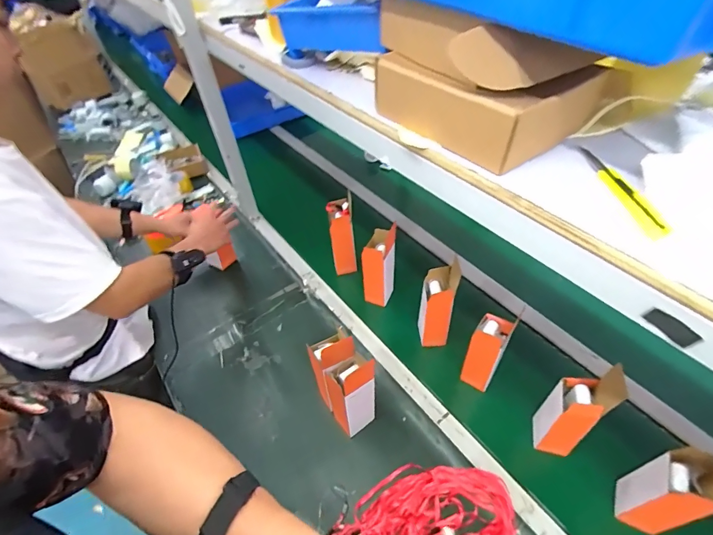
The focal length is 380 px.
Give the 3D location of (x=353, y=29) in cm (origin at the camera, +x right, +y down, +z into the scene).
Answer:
(-0.5, -34.1, 54.2)

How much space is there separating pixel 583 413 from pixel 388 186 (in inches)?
42.32

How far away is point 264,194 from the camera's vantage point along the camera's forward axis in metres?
1.65

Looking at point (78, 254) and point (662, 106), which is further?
point (78, 254)

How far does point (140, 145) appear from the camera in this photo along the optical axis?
1550 millimetres

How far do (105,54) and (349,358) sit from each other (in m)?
2.39

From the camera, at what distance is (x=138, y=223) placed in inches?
39.37

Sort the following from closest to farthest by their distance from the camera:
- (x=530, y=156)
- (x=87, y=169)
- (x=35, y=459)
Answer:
(x=35, y=459)
(x=530, y=156)
(x=87, y=169)

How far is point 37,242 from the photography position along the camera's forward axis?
54.9 centimetres

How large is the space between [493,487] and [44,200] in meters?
0.87

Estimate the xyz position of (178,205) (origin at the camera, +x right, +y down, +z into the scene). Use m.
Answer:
(-0.577, -0.199, 1.223)

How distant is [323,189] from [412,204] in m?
0.37

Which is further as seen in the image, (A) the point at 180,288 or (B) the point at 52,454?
(A) the point at 180,288

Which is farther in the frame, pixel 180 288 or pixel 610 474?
pixel 180 288

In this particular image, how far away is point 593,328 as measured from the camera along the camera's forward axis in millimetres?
965

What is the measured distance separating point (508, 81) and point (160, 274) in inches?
26.22

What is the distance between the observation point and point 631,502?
0.60m

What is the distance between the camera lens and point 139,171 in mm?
1445

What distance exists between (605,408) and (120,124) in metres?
2.02

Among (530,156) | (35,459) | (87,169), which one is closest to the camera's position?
(35,459)

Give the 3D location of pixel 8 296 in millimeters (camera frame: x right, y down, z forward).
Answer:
(-514, 42, 559)

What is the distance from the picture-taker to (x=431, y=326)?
2.711ft

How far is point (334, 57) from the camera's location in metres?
0.60
